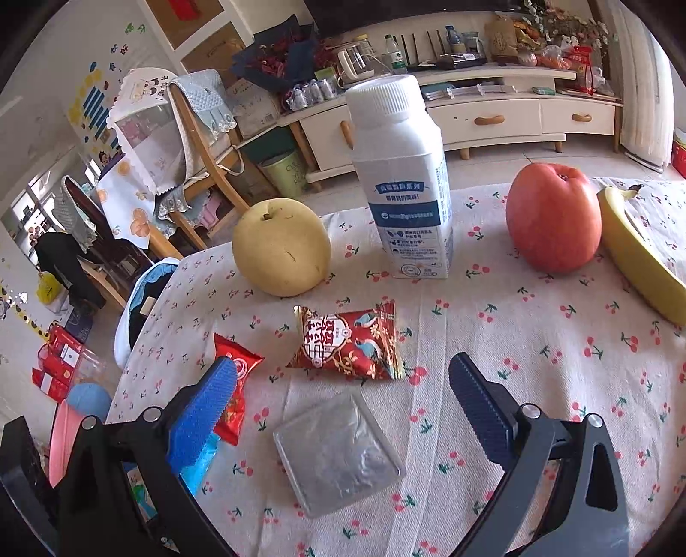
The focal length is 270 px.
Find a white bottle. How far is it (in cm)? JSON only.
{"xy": [398, 157], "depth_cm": 12.1}
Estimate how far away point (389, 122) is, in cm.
11.1
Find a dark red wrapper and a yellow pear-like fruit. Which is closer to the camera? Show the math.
Dark red wrapper: pixel (351, 343), depth ≈ 15.5 cm
Yellow pear-like fruit: pixel (282, 244), depth ≈ 18.5 cm
Compare the depths: 15.5 < 18.5
Closer: dark red wrapper
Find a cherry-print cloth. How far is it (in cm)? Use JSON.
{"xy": [541, 351], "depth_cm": 12.1}
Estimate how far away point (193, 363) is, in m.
0.223
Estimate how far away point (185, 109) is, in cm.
77.8
